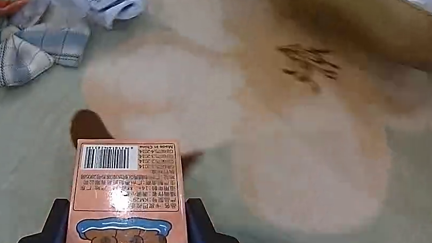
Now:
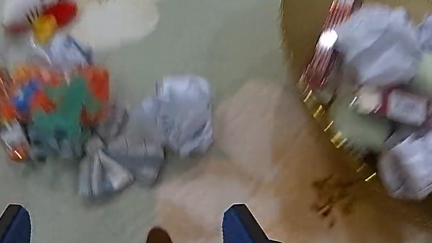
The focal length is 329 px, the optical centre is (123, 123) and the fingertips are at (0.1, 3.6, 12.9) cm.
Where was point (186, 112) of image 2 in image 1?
out of view
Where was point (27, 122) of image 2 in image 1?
out of view
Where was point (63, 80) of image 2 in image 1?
out of view
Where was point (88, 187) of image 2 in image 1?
[0, 75]
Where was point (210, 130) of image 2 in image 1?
out of view
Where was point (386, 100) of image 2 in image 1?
out of view
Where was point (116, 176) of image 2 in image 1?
[32, 58]
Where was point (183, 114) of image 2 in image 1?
out of view
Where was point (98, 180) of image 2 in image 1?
[11, 66]
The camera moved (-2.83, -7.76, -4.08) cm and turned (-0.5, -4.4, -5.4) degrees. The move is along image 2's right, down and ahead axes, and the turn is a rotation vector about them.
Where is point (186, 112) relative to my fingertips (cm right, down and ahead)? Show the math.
In image 1: out of view, so can't triangulate
Estimated depth ~ 20.3 cm
Right of the camera = (x - centre x) * depth / focal length = (186 - 123) * 20.3 / 329 = 3.9 cm
Down from the camera = (y - centre y) * depth / focal length = (112 - 123) * 20.3 / 329 = -0.7 cm
Offset = (right, down, depth) - fingertips = (3.9, -0.7, 20.3) - (0.1, 3.6, 12.9) = (3.8, -4.3, 7.4) cm
Between the fingers? no
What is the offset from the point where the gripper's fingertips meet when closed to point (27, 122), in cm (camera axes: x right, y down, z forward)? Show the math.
In image 1: out of view, so can't triangulate
Estimated depth ~ 24.2 cm
Right of the camera = (x - centre x) * depth / focal length = (27 - 123) * 24.2 / 329 = -7.1 cm
Down from the camera = (y - centre y) * depth / focal length = (122 - 123) * 24.2 / 329 = -0.1 cm
Offset = (right, down, depth) - fingertips = (-7.1, -0.1, 24.2) - (0.1, 3.6, 12.9) = (-7.2, -3.7, 11.3) cm
Between the fingers? no
